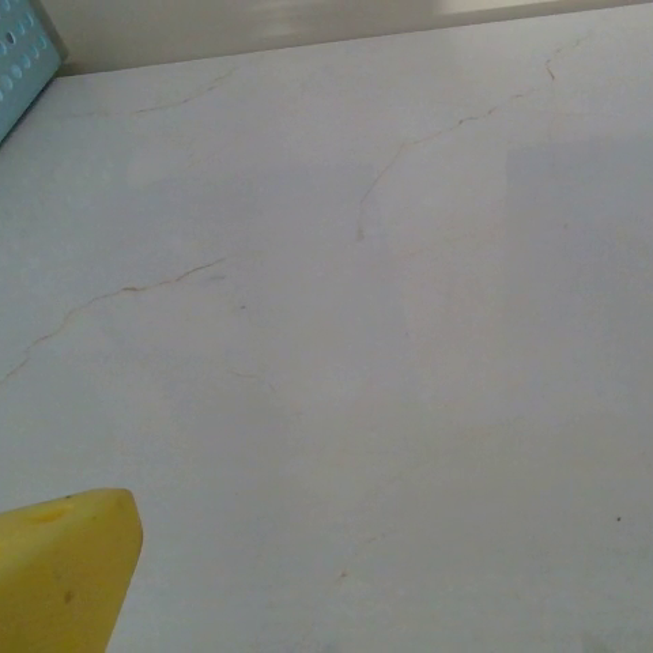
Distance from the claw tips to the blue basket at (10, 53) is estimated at 418mm.
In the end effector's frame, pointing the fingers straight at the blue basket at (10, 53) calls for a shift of 258mm to the left and 76mm up.
